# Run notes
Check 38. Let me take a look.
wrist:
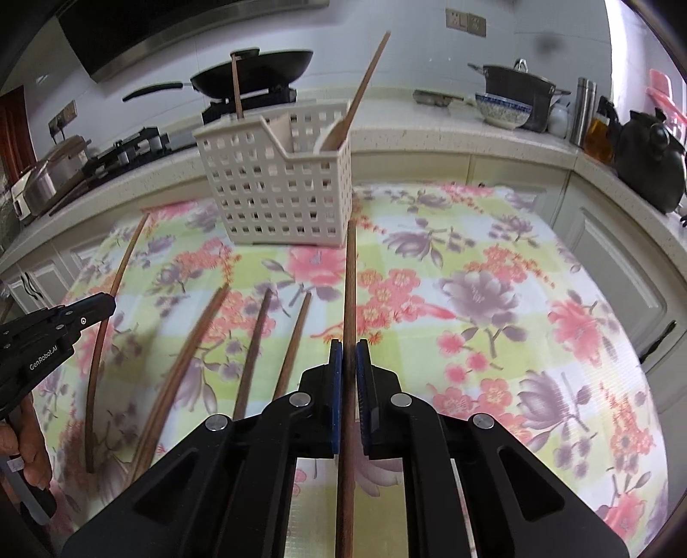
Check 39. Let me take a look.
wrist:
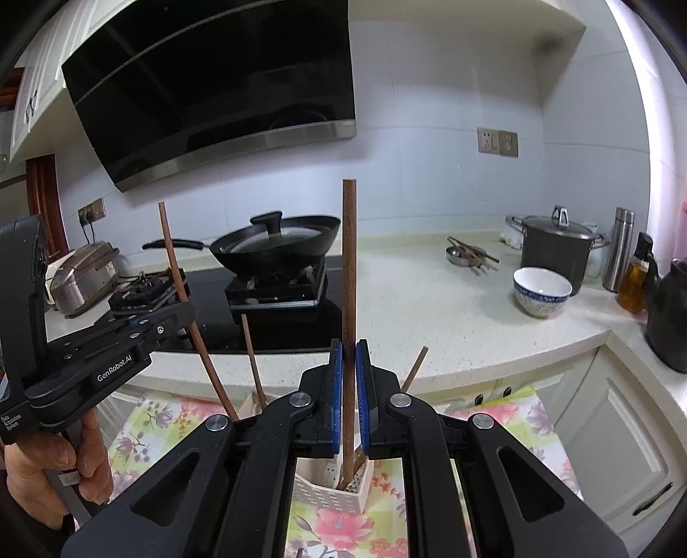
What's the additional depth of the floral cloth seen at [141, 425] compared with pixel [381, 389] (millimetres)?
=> around 275 mm
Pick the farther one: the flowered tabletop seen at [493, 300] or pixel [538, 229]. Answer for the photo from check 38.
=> pixel [538, 229]
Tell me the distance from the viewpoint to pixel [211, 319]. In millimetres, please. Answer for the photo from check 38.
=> around 224 mm
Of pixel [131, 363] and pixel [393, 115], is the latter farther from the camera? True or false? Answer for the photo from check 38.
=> true
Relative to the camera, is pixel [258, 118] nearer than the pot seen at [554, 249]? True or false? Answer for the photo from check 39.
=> false
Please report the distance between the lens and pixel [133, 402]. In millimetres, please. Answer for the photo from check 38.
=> around 159 mm
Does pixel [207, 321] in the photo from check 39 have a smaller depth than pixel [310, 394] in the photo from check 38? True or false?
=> false
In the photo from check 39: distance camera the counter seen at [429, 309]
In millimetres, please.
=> around 510 mm
